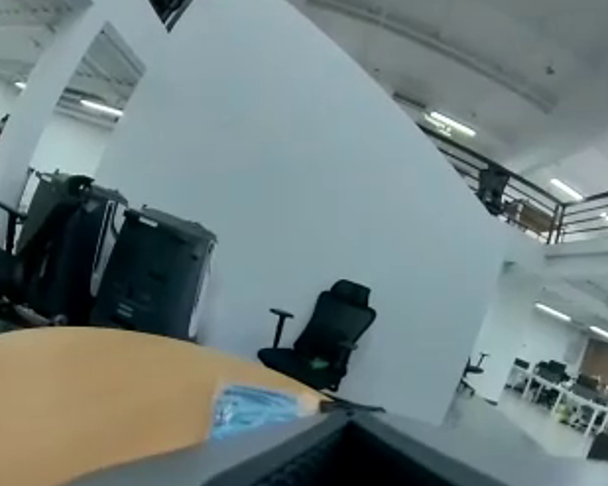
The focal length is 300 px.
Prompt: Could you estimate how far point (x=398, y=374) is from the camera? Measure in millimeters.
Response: 2284mm from the camera.

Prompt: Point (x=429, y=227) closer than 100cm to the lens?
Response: No

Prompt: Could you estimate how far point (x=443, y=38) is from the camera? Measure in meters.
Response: 4.617m, roughly.

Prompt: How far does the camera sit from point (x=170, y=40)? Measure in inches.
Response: I'd say 101.5in.

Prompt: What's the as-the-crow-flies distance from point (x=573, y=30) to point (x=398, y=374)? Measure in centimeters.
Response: Best guess: 568.2cm.

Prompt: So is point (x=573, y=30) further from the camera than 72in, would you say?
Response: Yes

